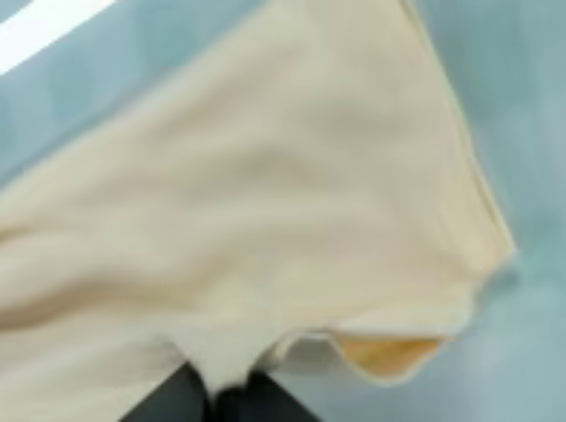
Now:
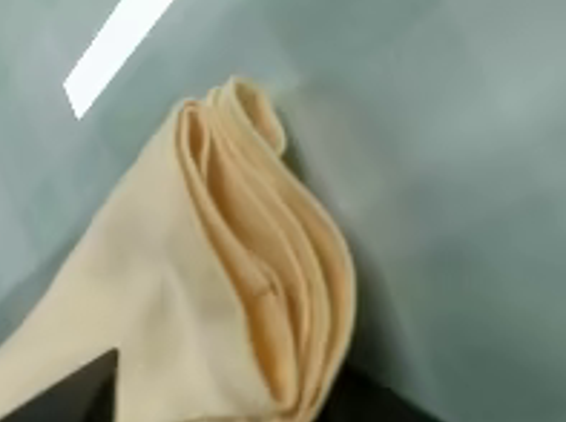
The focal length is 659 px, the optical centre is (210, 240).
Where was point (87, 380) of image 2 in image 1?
on the gripper
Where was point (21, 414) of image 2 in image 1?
on the gripper
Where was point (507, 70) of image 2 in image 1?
out of view
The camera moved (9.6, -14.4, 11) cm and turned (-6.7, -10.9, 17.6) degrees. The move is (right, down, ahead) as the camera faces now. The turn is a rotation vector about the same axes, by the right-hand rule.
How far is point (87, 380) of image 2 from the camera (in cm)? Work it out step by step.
Same point in image 1: it moves with the camera, so can't triangulate
Depth ≈ 16.8 cm
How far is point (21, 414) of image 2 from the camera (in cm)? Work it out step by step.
Same point in image 1: it moves with the camera, so can't triangulate
Depth ≈ 14.4 cm
